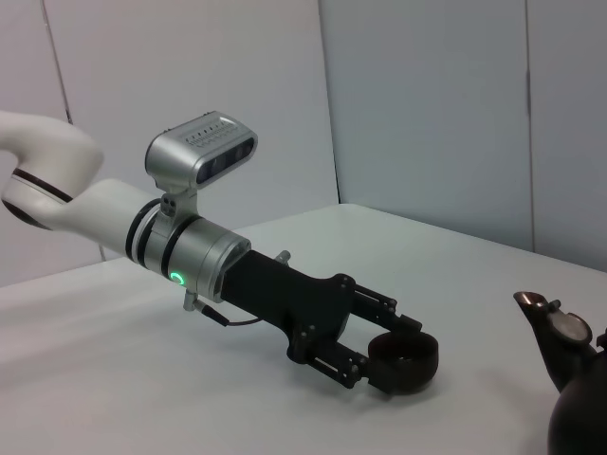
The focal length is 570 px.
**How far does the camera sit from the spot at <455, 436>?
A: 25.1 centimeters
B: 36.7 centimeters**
B: 36.7 centimeters

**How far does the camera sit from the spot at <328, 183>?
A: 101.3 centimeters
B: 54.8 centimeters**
A: 101.3 centimeters

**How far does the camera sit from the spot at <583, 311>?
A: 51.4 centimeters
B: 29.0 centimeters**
A: 51.4 centimeters

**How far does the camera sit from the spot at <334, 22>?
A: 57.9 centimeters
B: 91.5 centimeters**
B: 91.5 centimeters

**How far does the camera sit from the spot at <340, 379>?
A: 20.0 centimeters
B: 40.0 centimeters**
B: 40.0 centimeters

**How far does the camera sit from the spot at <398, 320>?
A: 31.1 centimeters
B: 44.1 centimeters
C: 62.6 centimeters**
B: 44.1 centimeters

